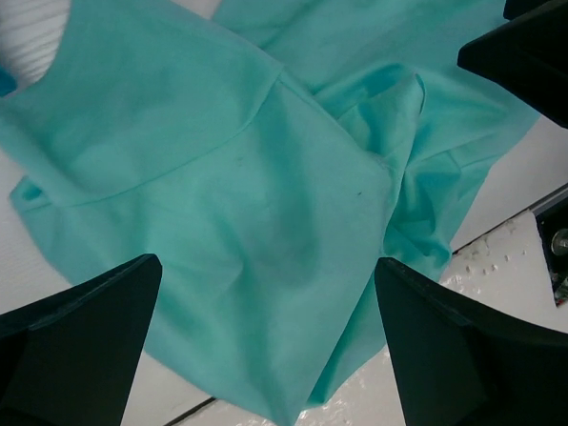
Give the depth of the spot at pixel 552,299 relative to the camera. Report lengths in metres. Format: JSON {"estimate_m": 0.401}
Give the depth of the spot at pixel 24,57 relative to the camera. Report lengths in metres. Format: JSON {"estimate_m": 0.237}
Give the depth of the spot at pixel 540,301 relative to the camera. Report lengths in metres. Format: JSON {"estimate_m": 0.397}
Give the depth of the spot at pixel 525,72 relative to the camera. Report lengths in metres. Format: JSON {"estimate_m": 0.199}
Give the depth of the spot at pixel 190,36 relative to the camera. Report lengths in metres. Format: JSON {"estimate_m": 0.223}
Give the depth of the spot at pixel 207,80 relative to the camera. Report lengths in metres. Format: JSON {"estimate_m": 0.238}
